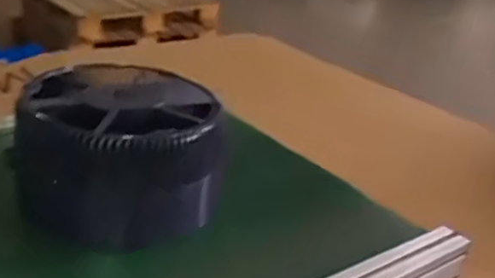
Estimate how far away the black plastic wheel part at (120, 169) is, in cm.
70.1
